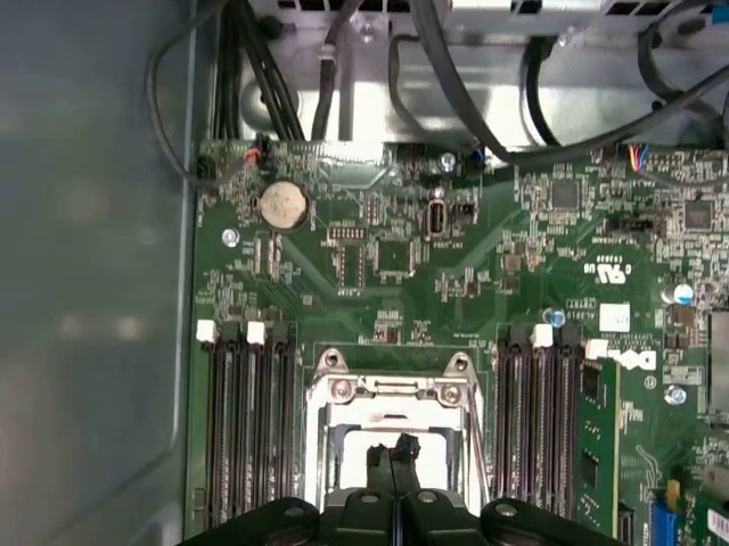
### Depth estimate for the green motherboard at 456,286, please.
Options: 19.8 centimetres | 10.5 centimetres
19.8 centimetres

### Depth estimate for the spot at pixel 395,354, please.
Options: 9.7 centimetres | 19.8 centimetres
19.8 centimetres

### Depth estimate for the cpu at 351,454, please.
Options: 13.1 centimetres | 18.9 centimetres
18.9 centimetres

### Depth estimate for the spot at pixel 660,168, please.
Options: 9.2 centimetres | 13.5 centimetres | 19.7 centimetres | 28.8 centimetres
19.7 centimetres

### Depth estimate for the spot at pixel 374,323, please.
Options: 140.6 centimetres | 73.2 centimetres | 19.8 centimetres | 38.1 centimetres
19.8 centimetres

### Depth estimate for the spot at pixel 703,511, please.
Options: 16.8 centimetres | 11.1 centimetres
16.8 centimetres

